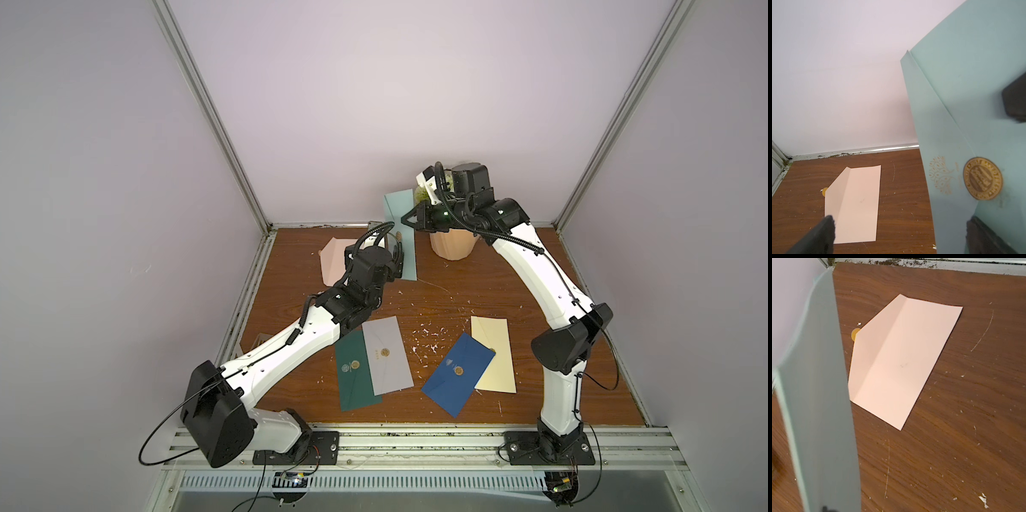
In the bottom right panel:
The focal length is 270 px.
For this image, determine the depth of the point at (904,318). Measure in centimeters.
58.5
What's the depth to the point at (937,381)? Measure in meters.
0.513
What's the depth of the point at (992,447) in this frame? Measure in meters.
0.445
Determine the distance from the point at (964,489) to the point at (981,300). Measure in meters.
0.300
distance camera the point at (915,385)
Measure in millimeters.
522
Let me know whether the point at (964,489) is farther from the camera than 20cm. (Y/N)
Y
